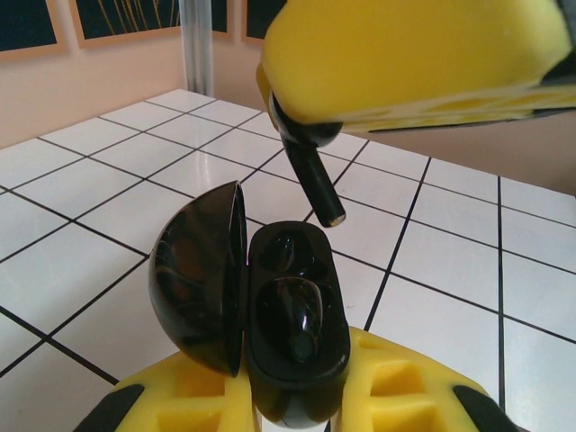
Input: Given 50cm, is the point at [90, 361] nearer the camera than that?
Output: Yes.
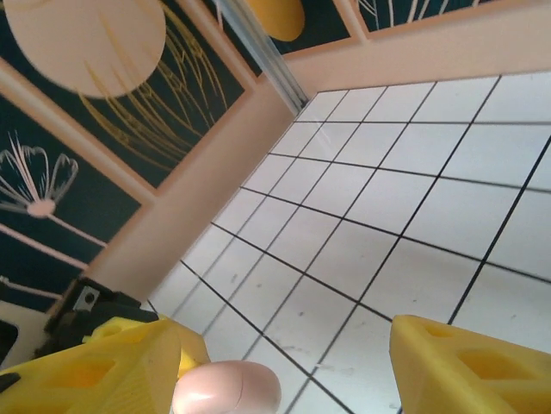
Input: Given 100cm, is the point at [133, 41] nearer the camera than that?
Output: Yes.
